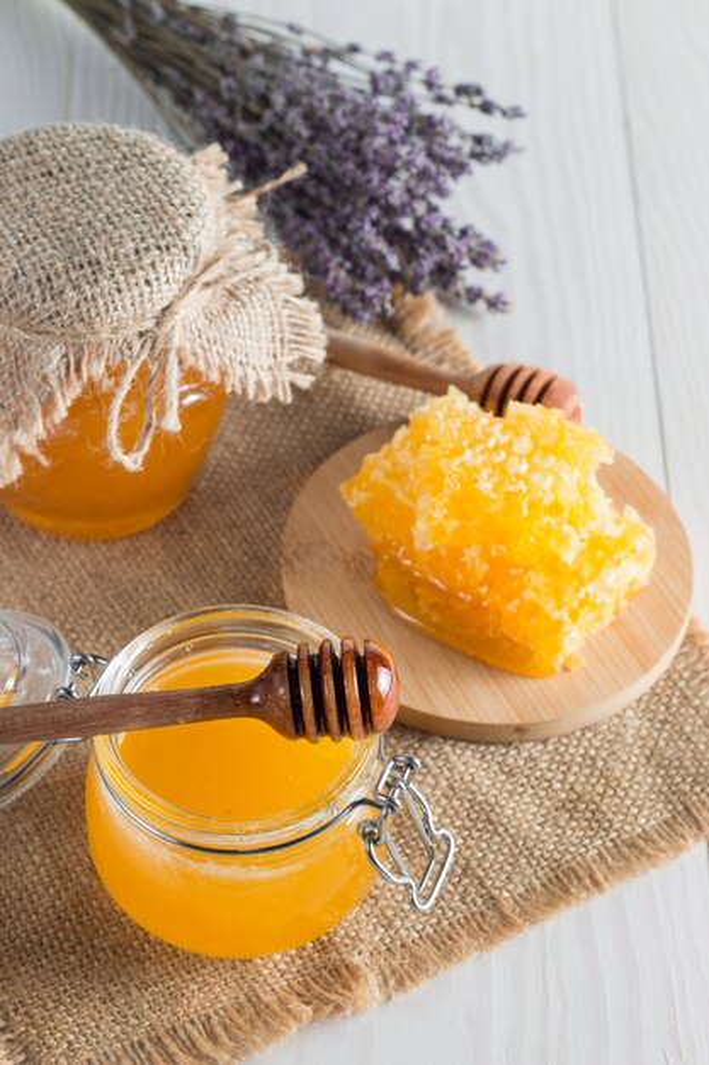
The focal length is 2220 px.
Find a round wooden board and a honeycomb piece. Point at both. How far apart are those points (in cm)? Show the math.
Round wooden board: pixel (459, 677), depth ~ 63.7 cm
Honeycomb piece: pixel (499, 531), depth ~ 62.1 cm
Gap across the image ~ 4.3 cm
Depth gap = 63.7 - 62.1 = 1.6 cm
Straight-line distance = sqrt(gap across the image**2 + depth gap**2) = sqrt(4.3**2 + 1.6**2) = 4.6 cm
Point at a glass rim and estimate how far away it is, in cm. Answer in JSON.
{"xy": [198, 822], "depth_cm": 53.9}
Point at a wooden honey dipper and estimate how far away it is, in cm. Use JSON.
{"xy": [471, 385], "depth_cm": 68.4}
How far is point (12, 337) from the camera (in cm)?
60.0
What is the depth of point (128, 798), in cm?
54.7
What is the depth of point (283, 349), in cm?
64.0
